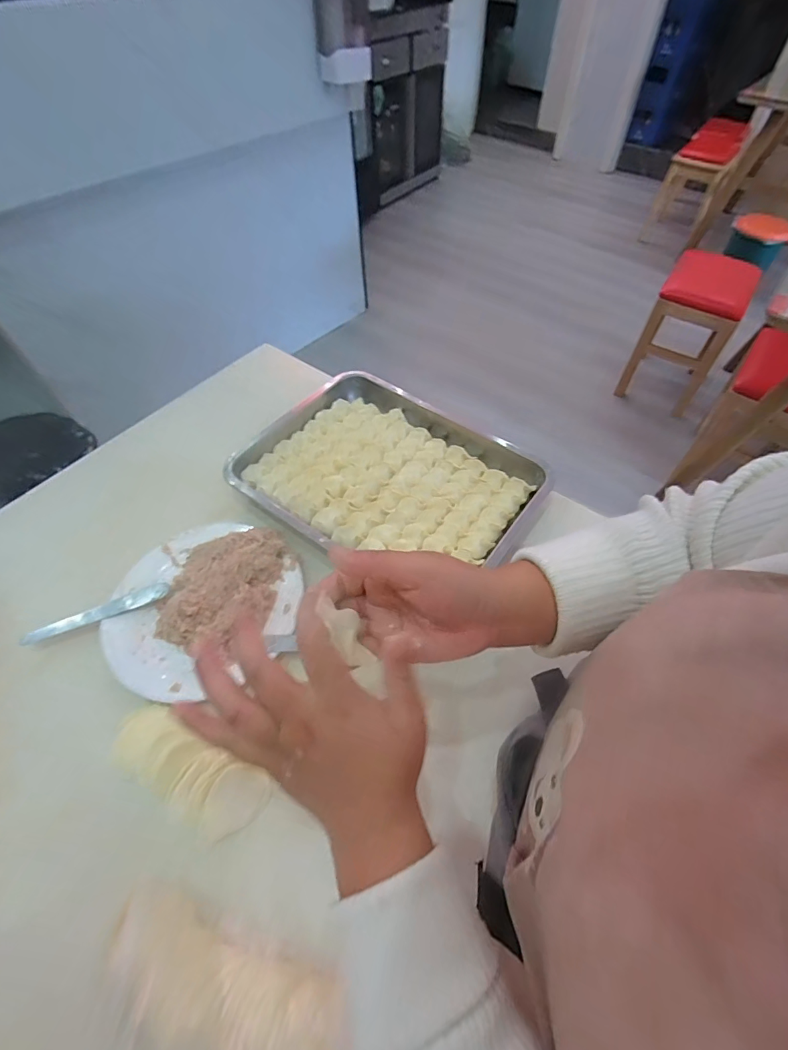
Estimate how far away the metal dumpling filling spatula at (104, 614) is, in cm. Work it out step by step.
Opposite edges: (21, 641), (170, 588)
Real size ≈ 18.6 cm
Apparent size = √((170 - 21)² + (641 - 588)²) = 158 px
Focal length ≈ 440 px
Depth = focal length · real size / apparent size = 440 · 18.6 / 158 = 51.8 cm
